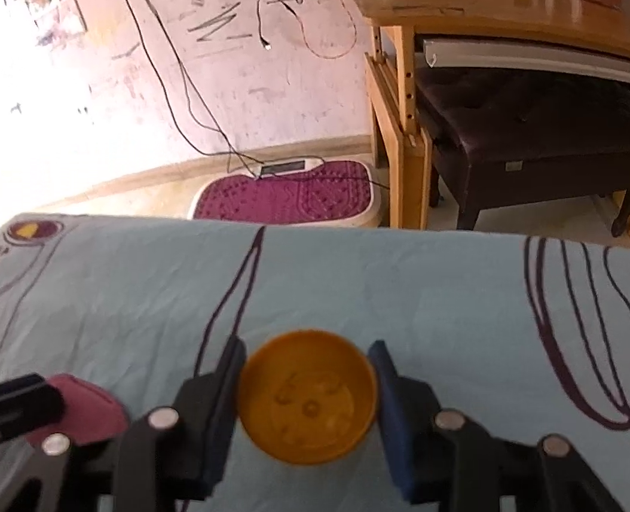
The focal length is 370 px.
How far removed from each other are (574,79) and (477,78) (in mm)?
356

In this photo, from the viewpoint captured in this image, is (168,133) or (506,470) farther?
(168,133)

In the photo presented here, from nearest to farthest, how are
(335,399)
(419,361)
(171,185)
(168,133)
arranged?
(335,399), (419,361), (168,133), (171,185)

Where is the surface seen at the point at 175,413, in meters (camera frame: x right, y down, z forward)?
(-0.033, 0.037, 0.076)

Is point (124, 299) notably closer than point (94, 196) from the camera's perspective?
Yes

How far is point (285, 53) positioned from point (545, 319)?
1288mm

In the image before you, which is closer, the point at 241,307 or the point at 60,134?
the point at 241,307

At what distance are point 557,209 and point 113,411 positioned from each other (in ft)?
4.632

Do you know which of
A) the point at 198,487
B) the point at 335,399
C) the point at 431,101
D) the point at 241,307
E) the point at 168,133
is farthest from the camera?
the point at 168,133

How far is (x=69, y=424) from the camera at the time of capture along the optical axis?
120mm

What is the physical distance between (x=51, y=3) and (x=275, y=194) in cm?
124.5

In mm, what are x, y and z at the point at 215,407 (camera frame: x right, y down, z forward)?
(-24, 37, 83)

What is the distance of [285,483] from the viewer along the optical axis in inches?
4.43

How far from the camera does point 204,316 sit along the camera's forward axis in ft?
0.536

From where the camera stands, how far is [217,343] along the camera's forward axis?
0.153 meters

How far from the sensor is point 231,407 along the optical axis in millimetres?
91

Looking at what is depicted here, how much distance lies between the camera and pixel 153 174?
5.013 feet

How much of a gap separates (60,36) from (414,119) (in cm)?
140.8

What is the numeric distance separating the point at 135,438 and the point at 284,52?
133.7 cm

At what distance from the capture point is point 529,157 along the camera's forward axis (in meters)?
0.711

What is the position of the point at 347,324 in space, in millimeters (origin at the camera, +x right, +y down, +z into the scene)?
(14, 28, 151)

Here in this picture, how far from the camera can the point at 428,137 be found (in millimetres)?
732

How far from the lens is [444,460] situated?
69mm
